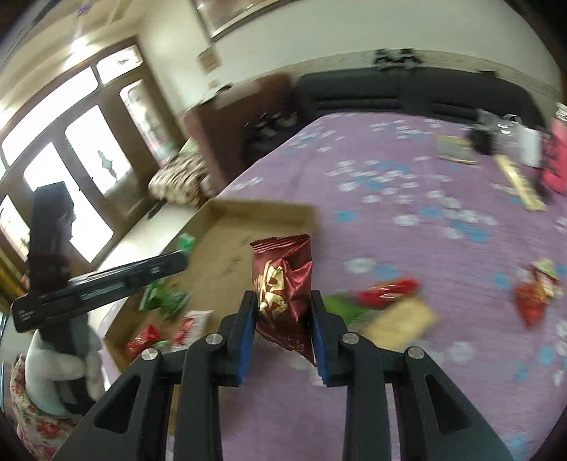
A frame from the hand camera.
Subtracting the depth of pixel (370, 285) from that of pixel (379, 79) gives 30.3 in.
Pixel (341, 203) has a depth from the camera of 12.3 in.
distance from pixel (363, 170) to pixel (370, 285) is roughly 9.1 in
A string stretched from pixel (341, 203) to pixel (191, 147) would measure 97.8 in.
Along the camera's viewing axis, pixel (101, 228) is 85.0 in out.
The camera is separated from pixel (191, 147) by 88.5 in.
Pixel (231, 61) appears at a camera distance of 63.8 in.
